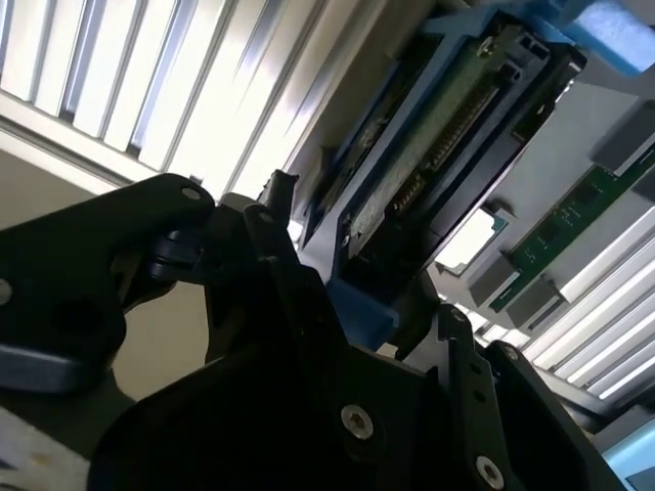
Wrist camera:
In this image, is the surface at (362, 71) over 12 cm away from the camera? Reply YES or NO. YES.
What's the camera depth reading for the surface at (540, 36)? Roughly 8 cm.
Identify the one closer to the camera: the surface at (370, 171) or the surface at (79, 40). The surface at (370, 171).
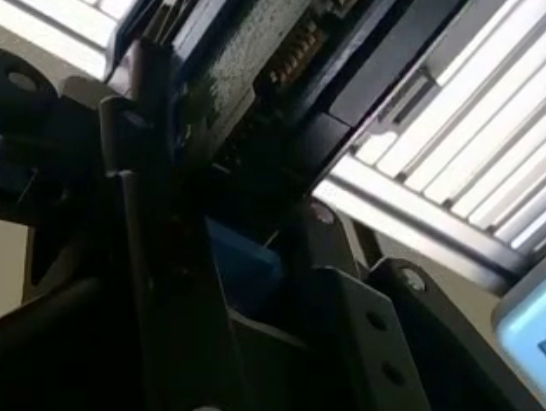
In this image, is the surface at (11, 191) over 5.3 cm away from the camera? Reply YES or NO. YES.
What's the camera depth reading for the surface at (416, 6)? Roughly 11 cm.
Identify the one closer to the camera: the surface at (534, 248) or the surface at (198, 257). The surface at (198, 257).
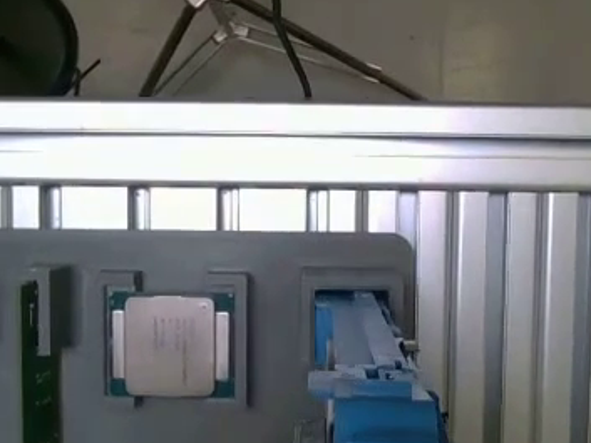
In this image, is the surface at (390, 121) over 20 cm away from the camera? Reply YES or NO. YES.
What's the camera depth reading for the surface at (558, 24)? Roughly 109 cm.
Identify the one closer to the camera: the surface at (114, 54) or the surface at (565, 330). The surface at (565, 330).
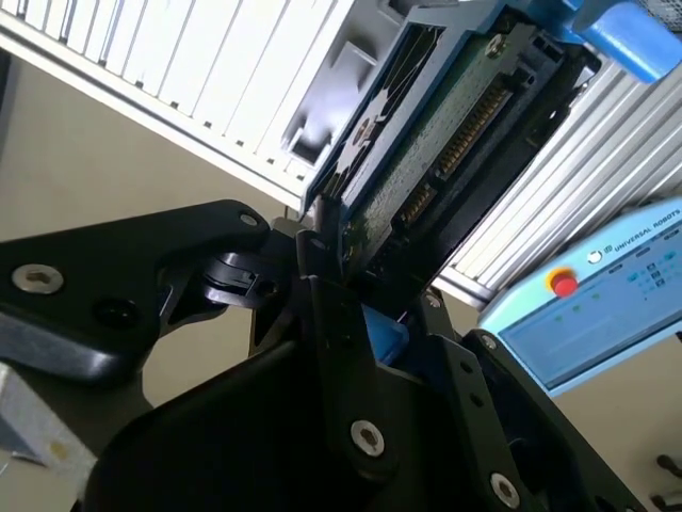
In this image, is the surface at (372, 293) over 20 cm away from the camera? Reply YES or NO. NO.
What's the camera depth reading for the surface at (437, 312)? Roughly 13 cm.
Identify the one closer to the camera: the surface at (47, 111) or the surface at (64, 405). The surface at (64, 405).
